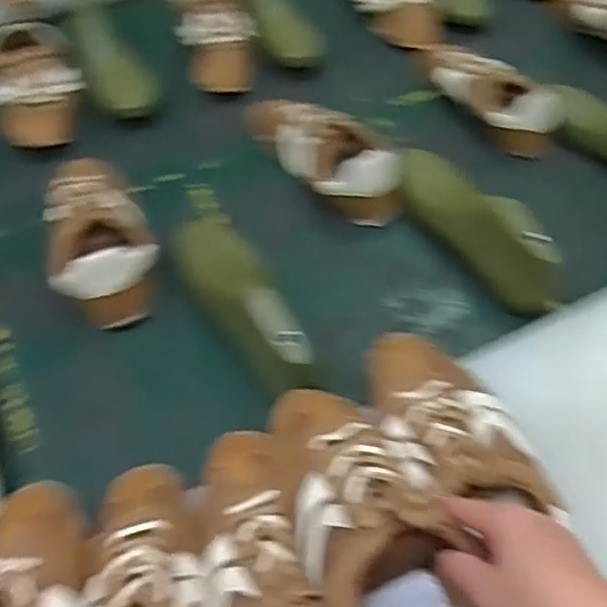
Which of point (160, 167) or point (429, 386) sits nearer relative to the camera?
point (429, 386)

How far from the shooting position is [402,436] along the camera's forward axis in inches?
21.64

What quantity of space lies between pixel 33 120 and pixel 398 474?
678 millimetres

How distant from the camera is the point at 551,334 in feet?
2.211

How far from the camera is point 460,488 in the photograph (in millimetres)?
511

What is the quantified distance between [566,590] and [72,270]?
1.732 ft

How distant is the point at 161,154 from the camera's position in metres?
0.919

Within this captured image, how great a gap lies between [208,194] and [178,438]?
0.996 ft

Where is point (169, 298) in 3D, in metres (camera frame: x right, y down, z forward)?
(-0.145, -0.005, 0.745)

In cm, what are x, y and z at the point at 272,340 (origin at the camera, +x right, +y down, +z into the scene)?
(-2.8, 3.3, 62.2)

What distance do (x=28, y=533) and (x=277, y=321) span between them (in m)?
0.262

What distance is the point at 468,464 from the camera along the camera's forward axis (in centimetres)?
51.8

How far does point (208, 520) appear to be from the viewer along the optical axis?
520 mm

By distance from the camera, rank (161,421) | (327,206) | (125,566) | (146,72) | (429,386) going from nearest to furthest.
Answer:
1. (125,566)
2. (429,386)
3. (161,421)
4. (327,206)
5. (146,72)

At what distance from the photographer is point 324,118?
32.49 inches

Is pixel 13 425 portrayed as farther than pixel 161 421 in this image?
No

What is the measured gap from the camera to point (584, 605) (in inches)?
13.15

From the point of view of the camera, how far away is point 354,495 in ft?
1.519

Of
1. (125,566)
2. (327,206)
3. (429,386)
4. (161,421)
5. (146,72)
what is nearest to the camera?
(125,566)

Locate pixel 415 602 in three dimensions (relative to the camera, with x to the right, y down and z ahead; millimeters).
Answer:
(75, 201, 463)

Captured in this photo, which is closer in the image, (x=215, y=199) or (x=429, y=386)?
(x=429, y=386)

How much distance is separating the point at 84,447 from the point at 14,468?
0.066 meters

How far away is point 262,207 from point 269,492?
407mm
